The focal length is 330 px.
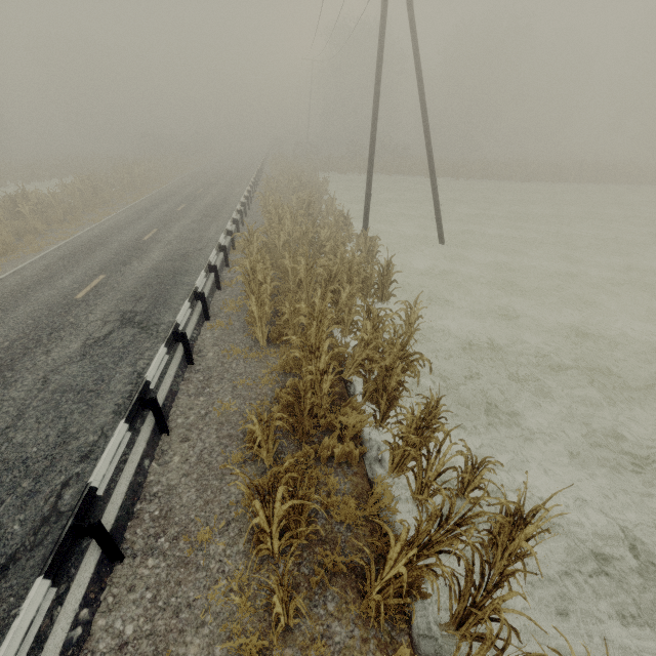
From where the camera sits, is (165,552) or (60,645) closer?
(60,645)

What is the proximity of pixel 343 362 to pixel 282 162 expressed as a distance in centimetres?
3180

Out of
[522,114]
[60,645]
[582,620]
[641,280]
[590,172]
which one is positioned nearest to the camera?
[60,645]

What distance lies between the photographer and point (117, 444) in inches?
184

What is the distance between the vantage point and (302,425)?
18.5 feet

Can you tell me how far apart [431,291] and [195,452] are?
9772 mm

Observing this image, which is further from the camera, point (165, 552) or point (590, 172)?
point (590, 172)

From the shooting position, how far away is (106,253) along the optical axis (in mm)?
13141

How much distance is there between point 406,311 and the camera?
8656 millimetres

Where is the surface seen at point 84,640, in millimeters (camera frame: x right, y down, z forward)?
(-2601, 3334, 3504)

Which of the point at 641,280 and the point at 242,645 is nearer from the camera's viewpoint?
the point at 242,645

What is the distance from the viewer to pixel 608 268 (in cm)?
1460

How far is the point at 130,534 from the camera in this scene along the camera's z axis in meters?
4.42

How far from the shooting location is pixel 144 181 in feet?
96.6

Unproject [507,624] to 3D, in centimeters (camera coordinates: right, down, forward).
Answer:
(170, 280, 309)

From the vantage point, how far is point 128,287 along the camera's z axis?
412 inches

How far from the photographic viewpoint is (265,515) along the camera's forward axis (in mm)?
3740

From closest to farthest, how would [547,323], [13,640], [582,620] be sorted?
1. [13,640]
2. [582,620]
3. [547,323]
